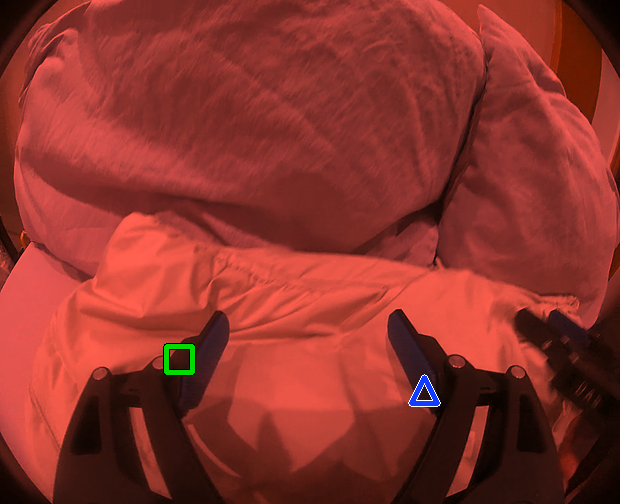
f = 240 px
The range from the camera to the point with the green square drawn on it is 0.070 m.
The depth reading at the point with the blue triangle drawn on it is 0.067 m.
